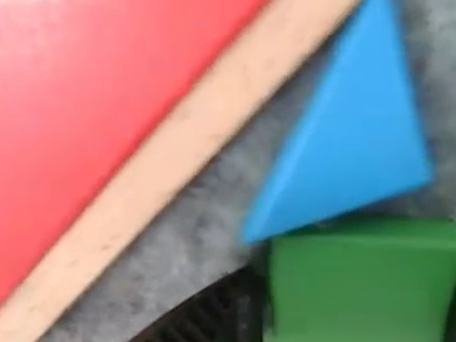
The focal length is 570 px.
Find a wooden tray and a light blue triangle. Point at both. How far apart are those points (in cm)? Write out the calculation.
Wooden tray: pixel (194, 145), depth ≈ 9.2 cm
Light blue triangle: pixel (351, 134), depth ≈ 9.0 cm
Offset in the image plane ≈ 2.5 cm
Depth offset = 9.2 − 9.0 = 0.2 cm
Straight-line distance = √(offset in the image plane² + depth offset²) = √(2.5² + 0.2²) = 2.5 cm
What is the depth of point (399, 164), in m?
0.093
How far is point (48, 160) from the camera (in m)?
0.095
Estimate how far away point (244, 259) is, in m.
0.115
